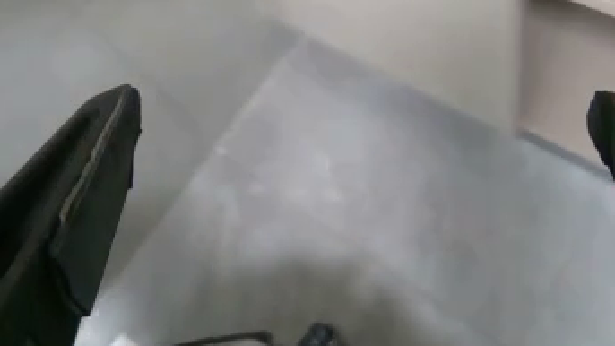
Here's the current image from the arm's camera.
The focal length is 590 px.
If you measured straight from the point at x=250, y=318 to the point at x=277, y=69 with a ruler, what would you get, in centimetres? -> 42.0 cm.
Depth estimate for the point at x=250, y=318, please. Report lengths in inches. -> 35.7 in.
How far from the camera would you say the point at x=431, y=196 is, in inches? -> 34.4 in.
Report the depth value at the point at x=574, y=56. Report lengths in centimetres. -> 73.6 cm.
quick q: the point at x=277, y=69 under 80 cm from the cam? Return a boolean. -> False
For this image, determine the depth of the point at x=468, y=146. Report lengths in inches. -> 34.7 in.
